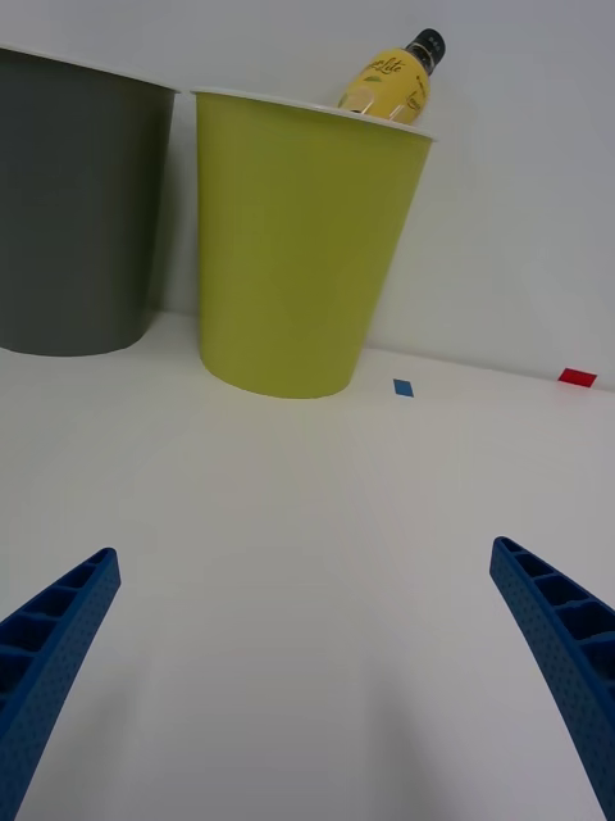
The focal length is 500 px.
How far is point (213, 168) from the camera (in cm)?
38.5
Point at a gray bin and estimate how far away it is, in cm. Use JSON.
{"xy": [82, 175], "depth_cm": 38.1}
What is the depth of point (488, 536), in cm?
33.5
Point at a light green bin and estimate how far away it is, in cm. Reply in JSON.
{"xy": [297, 235], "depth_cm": 38.1}
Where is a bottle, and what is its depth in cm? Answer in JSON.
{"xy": [393, 84], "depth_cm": 42.3}
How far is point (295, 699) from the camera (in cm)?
21.5
